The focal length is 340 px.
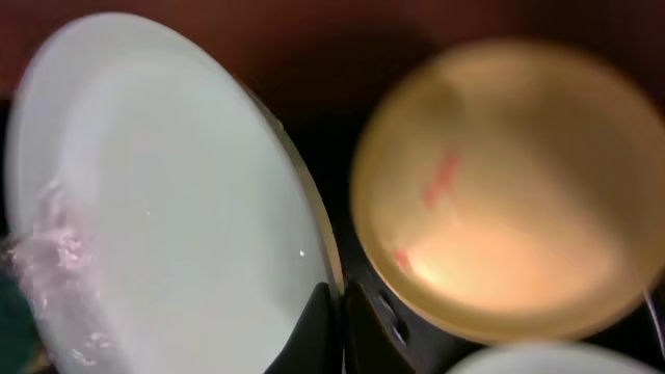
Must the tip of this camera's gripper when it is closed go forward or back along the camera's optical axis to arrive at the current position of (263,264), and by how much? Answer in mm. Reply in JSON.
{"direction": "forward", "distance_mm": 37}

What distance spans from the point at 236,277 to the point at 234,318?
17mm

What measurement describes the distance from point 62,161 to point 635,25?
1.220ft

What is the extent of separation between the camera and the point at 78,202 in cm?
16.2

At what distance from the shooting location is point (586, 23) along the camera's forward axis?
24.8cm

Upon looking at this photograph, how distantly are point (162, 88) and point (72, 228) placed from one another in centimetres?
8.6

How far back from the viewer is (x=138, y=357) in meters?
0.15

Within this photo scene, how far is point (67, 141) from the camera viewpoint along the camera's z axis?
0.16m

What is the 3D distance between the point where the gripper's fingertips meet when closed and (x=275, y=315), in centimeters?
4.1

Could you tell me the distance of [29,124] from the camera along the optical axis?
5.93 inches

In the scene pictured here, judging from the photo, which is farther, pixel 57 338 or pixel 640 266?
pixel 640 266

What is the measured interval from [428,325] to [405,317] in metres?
0.02

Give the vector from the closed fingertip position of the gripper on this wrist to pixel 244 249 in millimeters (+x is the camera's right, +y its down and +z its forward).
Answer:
(-34, -9, 42)

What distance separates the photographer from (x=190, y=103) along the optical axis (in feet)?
0.45

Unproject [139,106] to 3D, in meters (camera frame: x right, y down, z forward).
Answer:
(-0.082, -0.034, 0.145)

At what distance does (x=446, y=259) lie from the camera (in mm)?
237

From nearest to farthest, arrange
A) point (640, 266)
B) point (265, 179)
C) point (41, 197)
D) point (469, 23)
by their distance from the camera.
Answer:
point (265, 179) → point (41, 197) → point (640, 266) → point (469, 23)

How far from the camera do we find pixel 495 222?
22.8 centimetres

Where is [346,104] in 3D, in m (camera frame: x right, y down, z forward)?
(0.014, -0.067, 0.277)

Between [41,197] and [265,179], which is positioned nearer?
[265,179]

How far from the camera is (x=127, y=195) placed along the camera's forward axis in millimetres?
157

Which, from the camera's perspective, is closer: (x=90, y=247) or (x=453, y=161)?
(x=90, y=247)

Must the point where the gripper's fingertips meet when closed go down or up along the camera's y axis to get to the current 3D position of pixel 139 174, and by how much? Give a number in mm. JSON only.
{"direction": "up", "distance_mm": 40}

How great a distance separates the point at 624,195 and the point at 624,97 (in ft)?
0.21

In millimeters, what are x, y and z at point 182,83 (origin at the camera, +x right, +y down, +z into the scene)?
(-60, -42, 137)

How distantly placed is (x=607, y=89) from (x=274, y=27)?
0.833 ft

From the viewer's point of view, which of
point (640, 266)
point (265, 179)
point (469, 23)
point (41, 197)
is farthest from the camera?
point (469, 23)
